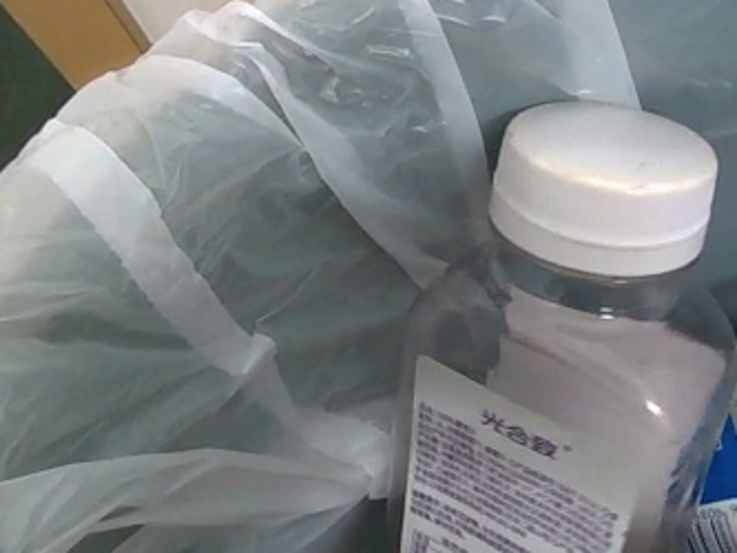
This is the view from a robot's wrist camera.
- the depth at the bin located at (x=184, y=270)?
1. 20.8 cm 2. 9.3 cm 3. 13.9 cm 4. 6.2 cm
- 3
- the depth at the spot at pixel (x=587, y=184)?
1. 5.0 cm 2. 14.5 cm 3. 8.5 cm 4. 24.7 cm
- 2
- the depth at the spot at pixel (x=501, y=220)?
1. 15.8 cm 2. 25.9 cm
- 1
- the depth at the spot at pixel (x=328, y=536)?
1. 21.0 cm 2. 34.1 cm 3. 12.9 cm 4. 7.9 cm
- 1
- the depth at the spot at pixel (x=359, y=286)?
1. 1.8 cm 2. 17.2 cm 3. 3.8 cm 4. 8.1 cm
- 2
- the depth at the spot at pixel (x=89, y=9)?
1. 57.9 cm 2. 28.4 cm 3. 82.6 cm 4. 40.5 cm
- 4
